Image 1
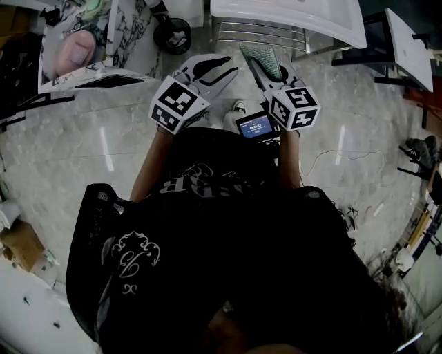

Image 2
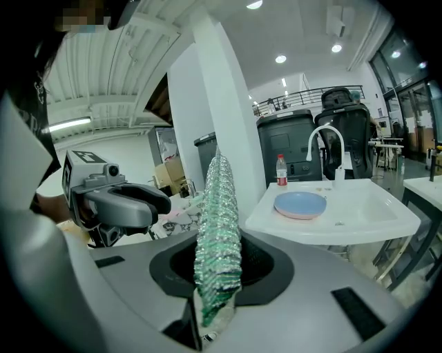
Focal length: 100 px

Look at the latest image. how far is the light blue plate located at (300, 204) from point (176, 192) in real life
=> 1.4m
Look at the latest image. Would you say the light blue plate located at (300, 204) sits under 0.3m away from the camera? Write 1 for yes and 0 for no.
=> 0
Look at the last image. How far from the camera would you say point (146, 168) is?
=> 3.0m
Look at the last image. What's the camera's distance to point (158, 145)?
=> 1.9m
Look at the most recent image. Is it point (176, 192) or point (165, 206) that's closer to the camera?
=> point (165, 206)
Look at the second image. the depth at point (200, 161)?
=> 1.3m
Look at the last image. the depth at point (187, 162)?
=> 1.3m
